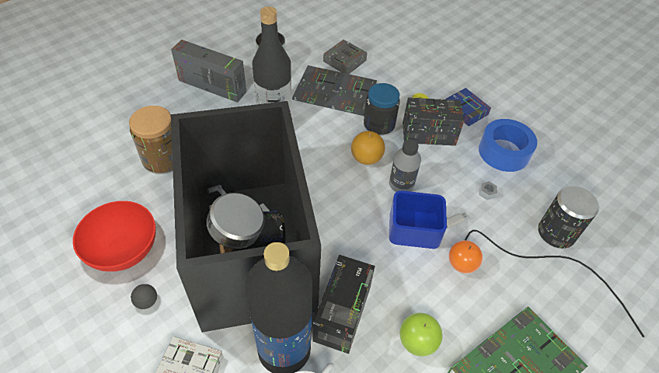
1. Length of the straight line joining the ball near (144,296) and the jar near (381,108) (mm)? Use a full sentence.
The direct distance between the ball near (144,296) and the jar near (381,108) works out to 597 mm.
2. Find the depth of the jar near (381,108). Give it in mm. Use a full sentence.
The distance from the camera to the jar near (381,108) is 1114 mm.
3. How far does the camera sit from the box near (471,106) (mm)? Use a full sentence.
From the viewpoint of this photo, the box near (471,106) is 1211 mm away.
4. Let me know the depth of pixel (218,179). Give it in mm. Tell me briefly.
In camera coordinates, pixel (218,179) has a depth of 1025 mm.
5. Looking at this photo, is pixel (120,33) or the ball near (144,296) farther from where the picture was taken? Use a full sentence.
Comparing how far pixel (120,33) and the ball near (144,296) are from the camera, the farther is pixel (120,33).
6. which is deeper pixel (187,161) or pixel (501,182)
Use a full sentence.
Looking at pixel (187,161) and pixel (501,182), the one further back is pixel (501,182).
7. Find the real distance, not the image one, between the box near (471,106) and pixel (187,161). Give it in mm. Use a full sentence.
The distance separating the box near (471,106) and pixel (187,161) is roughly 659 mm.
